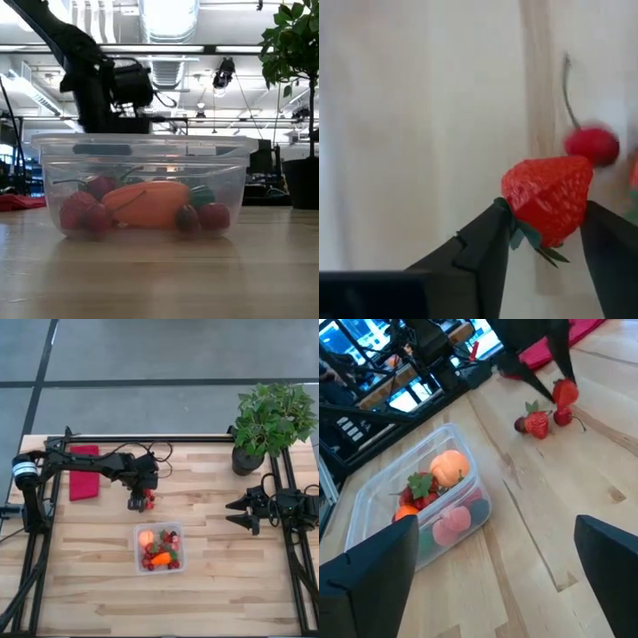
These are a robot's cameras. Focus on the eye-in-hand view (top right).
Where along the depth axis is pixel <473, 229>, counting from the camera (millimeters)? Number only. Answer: 79
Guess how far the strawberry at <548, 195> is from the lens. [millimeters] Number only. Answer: 94
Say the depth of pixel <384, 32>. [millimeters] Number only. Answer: 151
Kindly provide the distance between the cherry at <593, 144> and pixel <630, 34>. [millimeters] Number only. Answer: 59
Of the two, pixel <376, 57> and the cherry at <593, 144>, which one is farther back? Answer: pixel <376, 57>
